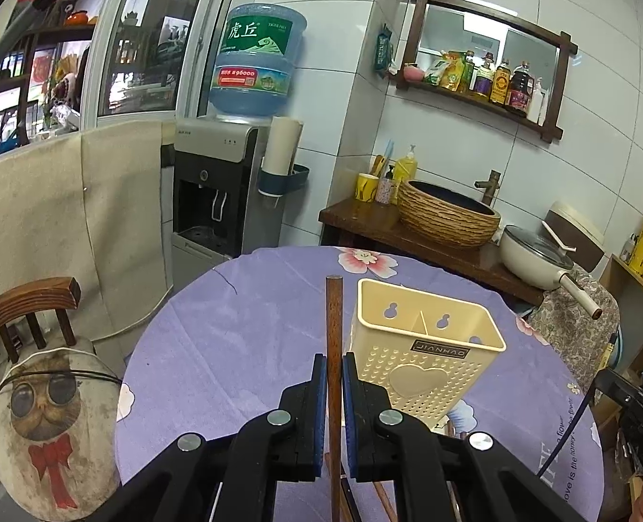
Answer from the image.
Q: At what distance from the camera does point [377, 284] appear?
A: 27.5 cm
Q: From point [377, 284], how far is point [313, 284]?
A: 26.1 cm
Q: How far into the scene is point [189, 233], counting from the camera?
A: 97.6 cm
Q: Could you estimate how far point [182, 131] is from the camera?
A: 79.1 cm
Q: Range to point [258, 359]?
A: 35.2 cm
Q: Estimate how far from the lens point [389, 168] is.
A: 113.0 cm
